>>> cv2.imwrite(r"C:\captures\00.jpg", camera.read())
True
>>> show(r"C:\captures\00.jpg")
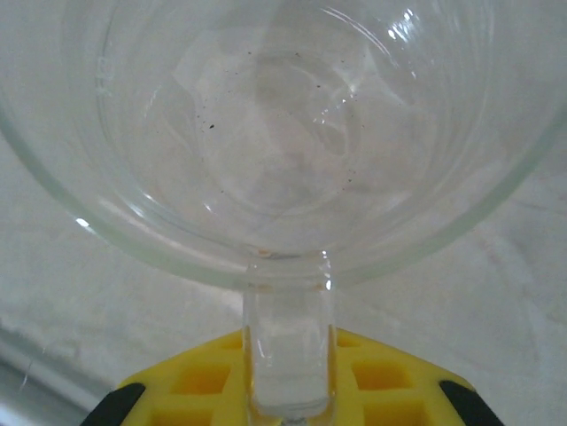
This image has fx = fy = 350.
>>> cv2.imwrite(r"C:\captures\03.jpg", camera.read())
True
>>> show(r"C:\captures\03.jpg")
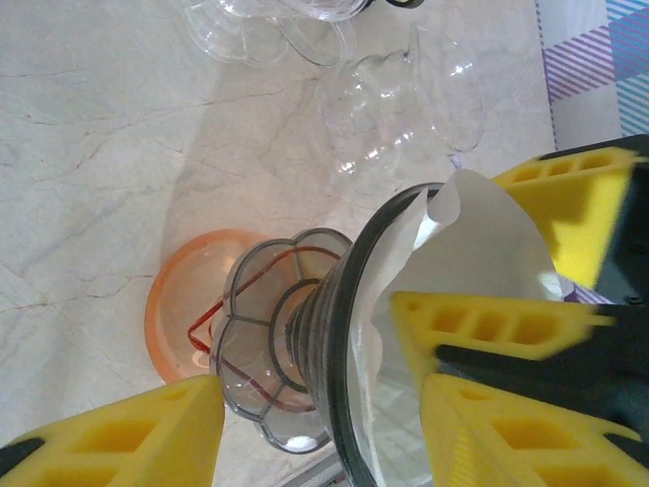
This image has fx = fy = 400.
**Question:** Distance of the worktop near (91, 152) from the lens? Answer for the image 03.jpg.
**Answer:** The worktop near (91, 152) sits about 207 mm away.

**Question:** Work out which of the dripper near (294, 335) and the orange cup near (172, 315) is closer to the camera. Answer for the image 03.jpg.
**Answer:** The dripper.

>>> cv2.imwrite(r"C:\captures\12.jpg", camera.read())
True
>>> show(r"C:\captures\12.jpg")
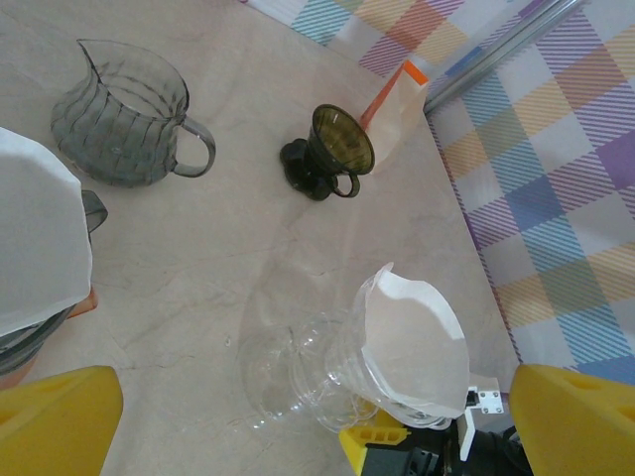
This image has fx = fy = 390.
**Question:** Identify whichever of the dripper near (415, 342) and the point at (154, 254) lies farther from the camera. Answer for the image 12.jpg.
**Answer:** The point at (154, 254).

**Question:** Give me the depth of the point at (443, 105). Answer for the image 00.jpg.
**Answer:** I'd estimate 131 mm.

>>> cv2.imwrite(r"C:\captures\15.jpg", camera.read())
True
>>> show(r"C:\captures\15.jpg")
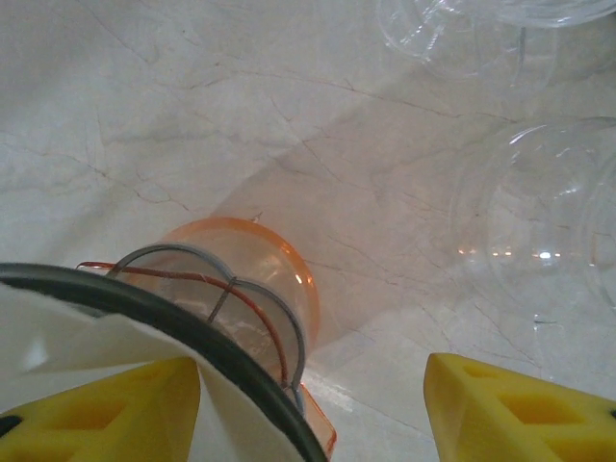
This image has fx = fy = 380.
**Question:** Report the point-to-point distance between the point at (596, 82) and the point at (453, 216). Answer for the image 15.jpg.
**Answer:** Approximately 107 mm.

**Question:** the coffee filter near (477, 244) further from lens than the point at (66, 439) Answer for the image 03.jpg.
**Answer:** Yes

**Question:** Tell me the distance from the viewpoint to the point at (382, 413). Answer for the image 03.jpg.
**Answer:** 101 mm, roughly.

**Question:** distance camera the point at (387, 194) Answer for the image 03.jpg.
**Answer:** Roughly 354 mm from the viewpoint.

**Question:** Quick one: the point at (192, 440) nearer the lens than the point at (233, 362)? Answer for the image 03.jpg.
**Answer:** Yes

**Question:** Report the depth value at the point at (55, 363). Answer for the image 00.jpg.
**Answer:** Roughly 159 mm from the viewpoint.

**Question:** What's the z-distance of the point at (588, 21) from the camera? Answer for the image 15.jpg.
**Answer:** I'd say 205 mm.

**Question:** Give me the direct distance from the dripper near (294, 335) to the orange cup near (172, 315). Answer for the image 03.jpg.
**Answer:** ~105 mm

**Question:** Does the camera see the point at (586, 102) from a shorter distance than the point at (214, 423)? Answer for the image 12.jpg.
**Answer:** No

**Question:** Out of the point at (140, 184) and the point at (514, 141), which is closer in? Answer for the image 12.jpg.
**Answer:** It looks like the point at (140, 184) is nearer.

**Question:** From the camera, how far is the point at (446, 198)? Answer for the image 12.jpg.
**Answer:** It's roughly 811 mm from the lens.

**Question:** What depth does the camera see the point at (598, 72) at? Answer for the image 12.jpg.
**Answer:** Roughly 711 mm from the viewpoint.

